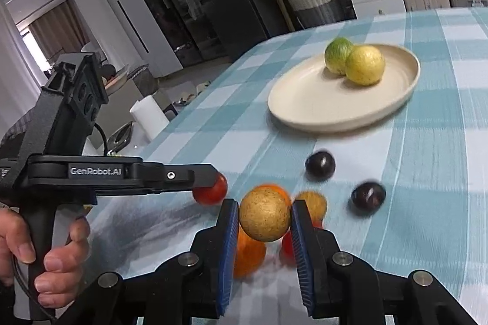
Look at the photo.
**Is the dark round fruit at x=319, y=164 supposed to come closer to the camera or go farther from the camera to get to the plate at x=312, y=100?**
farther

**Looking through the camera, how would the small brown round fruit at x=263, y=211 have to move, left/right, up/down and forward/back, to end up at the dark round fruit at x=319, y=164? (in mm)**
47 to the right, 13 up, 106 forward

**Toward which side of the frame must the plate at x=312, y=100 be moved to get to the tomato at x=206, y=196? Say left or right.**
left

